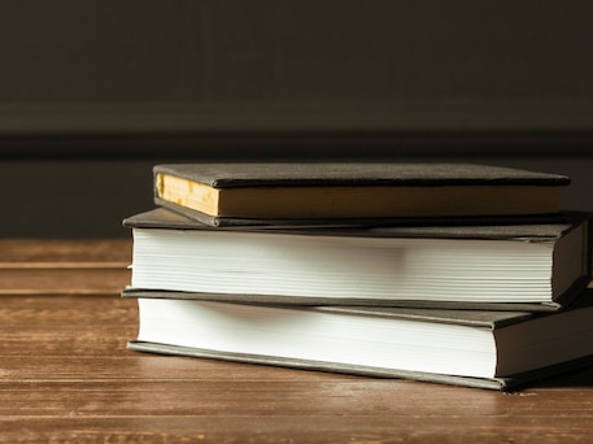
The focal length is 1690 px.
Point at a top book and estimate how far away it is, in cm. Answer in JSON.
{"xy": [352, 190], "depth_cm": 80.4}
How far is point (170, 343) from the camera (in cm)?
85.0
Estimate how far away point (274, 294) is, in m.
0.823
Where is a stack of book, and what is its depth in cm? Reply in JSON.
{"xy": [375, 273], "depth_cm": 80.9}
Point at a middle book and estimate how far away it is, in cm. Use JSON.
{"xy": [366, 262], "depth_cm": 80.8}
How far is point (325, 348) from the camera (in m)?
0.810
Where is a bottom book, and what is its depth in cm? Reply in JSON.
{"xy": [396, 336], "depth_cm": 79.1}
